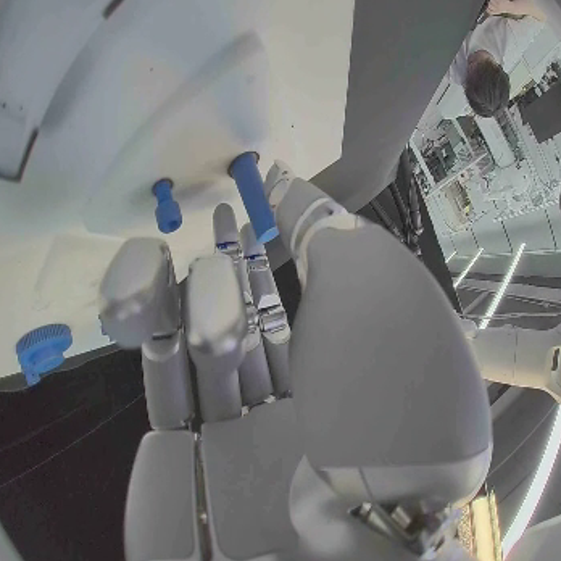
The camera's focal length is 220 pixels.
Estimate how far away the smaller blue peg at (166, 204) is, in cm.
9.6
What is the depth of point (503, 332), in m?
0.339
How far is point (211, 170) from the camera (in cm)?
11.6
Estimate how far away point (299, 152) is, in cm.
16.7
